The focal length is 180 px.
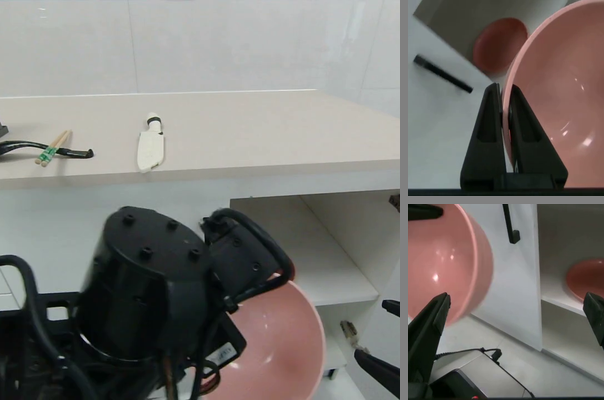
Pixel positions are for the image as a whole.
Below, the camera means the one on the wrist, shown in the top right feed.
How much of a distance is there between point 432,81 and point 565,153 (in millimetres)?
211

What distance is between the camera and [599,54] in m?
0.156

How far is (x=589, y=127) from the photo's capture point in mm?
178

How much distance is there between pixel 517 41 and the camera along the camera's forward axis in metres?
0.518

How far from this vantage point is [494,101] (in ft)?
0.329

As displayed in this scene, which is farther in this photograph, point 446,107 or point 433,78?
point 446,107

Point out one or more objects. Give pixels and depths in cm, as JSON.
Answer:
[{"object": "red-pink plate", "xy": [499, 46], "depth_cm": 54.0}]

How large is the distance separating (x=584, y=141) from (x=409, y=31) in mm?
237

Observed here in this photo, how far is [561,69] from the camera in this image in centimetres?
16.5

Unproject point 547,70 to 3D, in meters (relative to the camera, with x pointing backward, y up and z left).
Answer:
(-0.161, 0.024, -0.036)

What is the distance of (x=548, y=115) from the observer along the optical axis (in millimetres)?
172

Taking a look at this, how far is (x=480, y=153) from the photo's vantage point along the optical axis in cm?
7.1

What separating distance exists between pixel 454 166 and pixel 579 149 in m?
0.307

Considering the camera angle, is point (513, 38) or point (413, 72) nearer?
point (413, 72)

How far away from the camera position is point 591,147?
0.567ft

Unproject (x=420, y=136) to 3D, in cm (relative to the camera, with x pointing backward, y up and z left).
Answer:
(-29.3, -6.5, 14.4)

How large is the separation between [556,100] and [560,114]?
0.015m

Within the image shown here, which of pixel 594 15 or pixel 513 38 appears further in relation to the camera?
pixel 513 38
